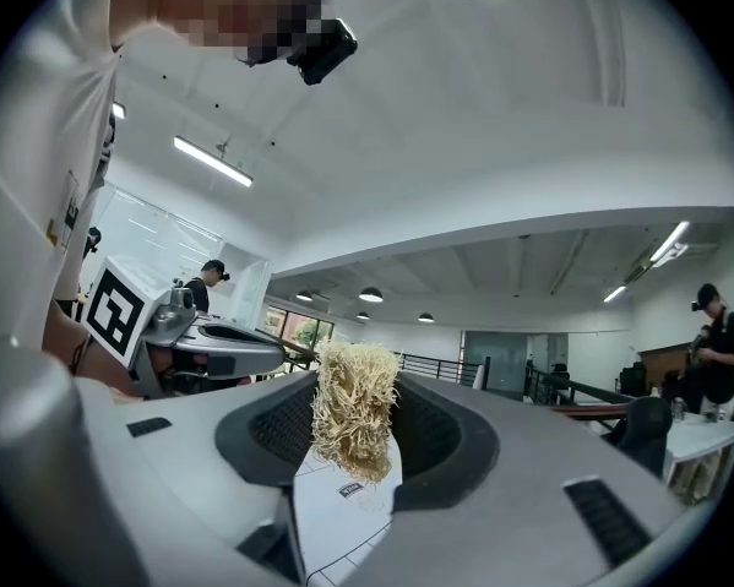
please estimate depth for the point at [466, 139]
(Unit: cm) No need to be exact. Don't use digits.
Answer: One hundred forty-three centimetres
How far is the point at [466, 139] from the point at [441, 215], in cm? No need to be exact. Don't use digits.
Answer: One hundred one centimetres
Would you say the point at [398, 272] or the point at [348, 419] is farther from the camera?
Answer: The point at [398, 272]
